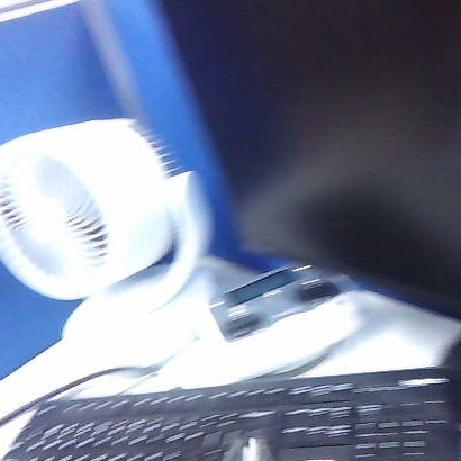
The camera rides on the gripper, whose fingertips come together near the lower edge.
**Relative to the claw's center line in the wrist camera, how far up or down is the keyboard at x=121, y=455?**
0.327 m down

**Robot, is the big dark monitor at x=439, y=138 under 0.2 m from your finger tips?**
no

**Where is the keyboard at x=121, y=455 left-right relative to the gripper fingers, and how far?**
0.156 m to the left

**What is the projected distance from the fingertips to the keyboard at x=121, y=455 along the approach direction?**
0.235 m

